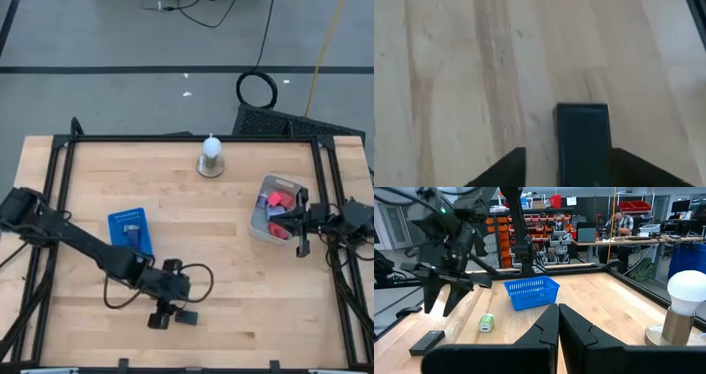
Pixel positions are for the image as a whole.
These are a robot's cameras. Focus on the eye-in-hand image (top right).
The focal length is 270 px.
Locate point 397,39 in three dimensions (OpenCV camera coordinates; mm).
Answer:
(-99, -37, 189)

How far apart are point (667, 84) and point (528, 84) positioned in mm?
112

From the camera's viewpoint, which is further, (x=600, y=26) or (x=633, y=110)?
(x=600, y=26)

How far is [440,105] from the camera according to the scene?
177 millimetres

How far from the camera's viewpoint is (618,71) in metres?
0.210

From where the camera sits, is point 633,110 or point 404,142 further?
point 633,110

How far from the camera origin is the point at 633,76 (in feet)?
0.690

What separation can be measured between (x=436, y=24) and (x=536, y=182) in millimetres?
132

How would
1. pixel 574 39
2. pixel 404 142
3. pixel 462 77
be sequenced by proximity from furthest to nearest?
pixel 574 39 > pixel 462 77 > pixel 404 142

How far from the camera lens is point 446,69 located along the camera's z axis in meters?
0.187

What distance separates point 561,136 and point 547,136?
1.7 centimetres

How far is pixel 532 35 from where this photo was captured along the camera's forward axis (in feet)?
0.684

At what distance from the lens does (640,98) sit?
20.4 cm

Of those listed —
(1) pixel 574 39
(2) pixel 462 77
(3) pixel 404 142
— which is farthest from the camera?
(1) pixel 574 39

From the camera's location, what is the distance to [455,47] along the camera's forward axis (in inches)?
7.64

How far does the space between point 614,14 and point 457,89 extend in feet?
0.467

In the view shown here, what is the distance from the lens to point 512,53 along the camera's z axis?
200 millimetres

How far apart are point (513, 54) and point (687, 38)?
0.500 ft

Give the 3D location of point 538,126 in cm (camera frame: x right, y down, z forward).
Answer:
(-0.1, 2.2, 18.3)

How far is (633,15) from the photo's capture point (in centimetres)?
23.3

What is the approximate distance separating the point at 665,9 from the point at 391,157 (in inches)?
9.61

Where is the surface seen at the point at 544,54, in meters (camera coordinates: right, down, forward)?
(0.004, -0.029, 0.204)

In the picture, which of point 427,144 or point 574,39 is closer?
point 427,144
